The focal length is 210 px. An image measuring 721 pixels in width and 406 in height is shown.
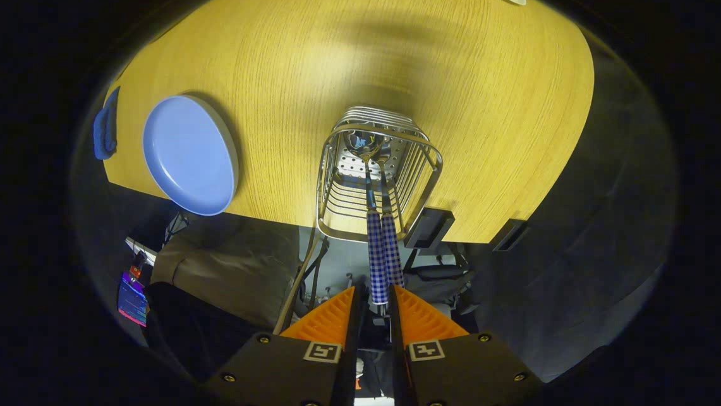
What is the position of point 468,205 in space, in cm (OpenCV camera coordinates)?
(15.8, 0.4, 27.5)

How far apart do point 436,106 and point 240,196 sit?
313mm

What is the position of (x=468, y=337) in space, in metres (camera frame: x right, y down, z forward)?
(0.045, 0.066, 0.061)

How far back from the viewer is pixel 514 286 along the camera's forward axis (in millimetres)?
567

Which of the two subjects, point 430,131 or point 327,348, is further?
point 430,131

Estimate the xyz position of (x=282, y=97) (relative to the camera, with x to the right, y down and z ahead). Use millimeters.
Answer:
(-90, -135, 193)

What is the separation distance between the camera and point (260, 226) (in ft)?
1.685

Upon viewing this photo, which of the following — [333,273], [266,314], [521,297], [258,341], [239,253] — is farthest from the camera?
[333,273]

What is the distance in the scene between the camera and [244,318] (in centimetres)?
27.5

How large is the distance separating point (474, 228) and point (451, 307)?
97.2 cm

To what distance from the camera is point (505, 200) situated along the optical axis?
26.1 centimetres

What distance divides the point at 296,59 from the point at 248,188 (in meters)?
0.219

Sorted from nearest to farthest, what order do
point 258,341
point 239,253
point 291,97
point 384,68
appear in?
point 258,341 → point 384,68 → point 291,97 → point 239,253

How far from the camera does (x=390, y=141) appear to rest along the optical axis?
0.713 ft

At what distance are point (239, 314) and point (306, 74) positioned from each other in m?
0.429

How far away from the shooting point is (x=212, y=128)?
206 mm

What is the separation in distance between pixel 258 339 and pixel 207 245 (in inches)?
16.85

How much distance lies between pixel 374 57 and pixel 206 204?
0.347 meters

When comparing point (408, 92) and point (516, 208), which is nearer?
point (408, 92)

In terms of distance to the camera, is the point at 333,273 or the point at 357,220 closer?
the point at 357,220

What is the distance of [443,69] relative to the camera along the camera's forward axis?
0.510ft

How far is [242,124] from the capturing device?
216 millimetres

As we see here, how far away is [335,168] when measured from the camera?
0.788ft
